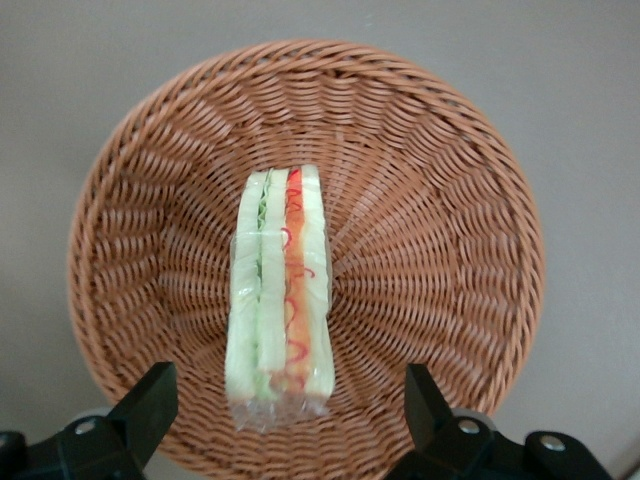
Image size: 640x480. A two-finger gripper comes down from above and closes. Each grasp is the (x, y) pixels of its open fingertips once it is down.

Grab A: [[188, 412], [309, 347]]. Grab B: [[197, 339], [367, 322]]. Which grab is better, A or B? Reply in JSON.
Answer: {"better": "B", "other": "finger_hits_object"}

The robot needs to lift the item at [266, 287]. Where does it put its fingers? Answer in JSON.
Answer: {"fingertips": [[214, 324], [348, 326]]}

